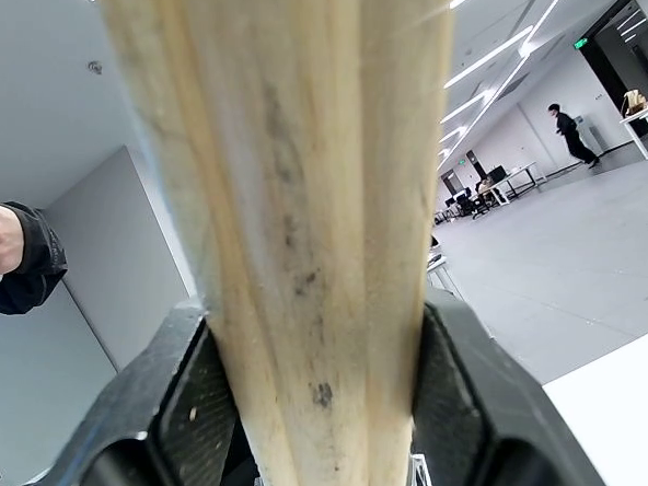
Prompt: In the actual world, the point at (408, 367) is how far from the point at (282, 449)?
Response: About 0.038 metres, straight-line.

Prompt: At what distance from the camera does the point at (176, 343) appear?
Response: I'd say 0.061 metres.

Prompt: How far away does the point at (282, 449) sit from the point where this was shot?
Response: Roughly 0.079 metres.

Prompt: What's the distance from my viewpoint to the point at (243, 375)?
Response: Somewhere near 0.068 metres.

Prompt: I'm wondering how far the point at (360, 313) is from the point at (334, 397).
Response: Somewhere around 0.023 metres.

